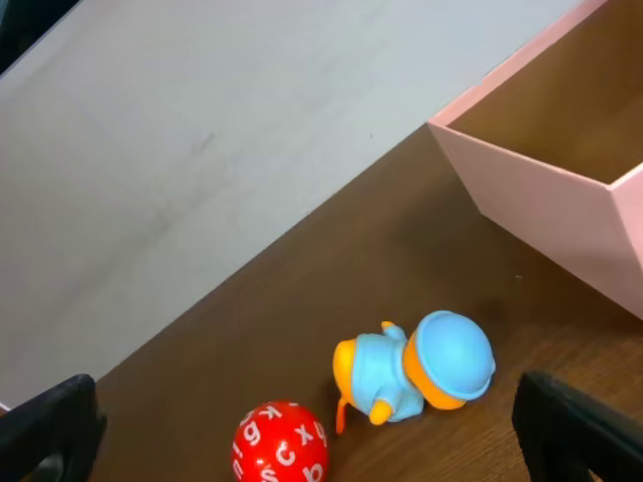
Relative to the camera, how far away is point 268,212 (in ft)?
2.057

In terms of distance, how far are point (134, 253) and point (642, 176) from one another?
0.591 meters

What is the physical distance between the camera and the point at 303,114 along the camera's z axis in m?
0.582

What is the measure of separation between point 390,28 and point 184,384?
1.675 ft

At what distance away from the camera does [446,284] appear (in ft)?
1.174

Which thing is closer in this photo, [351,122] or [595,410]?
[595,410]

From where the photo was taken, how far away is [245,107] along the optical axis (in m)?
0.566

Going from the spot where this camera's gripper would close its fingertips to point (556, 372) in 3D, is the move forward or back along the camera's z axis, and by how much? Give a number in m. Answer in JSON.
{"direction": "forward", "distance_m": 0.155}

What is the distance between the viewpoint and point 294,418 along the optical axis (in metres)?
0.278

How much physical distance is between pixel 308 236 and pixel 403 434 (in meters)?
0.341

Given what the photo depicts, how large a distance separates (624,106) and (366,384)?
0.321 metres

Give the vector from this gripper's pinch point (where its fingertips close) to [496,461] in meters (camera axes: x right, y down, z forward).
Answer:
(0.097, 0.085, 0.139)

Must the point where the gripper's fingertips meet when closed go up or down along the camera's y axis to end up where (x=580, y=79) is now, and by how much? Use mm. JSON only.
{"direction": "up", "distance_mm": 165}

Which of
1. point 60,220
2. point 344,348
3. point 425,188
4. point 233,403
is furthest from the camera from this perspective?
point 60,220

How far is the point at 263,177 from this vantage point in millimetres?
606

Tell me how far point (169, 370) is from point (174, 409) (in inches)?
3.55

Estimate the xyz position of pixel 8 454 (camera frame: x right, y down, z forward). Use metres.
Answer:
(-0.049, 0.033, 0.066)

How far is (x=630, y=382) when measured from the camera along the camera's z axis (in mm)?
223

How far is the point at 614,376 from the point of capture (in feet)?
0.753

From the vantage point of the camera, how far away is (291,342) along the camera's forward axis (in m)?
0.435

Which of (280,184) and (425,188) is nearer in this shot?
(425,188)

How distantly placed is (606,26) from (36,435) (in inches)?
16.90

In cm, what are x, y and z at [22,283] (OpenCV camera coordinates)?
(-42.5, 6.0, 60.2)

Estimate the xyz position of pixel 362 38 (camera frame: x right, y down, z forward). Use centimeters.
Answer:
(5.2, -26.1, 55.9)

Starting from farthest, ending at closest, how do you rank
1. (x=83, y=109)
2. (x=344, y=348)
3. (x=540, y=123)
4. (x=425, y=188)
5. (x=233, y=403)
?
1. (x=83, y=109)
2. (x=425, y=188)
3. (x=233, y=403)
4. (x=540, y=123)
5. (x=344, y=348)

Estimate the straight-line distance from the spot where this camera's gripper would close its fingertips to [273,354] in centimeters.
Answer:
35.5

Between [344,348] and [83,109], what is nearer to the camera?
[344,348]
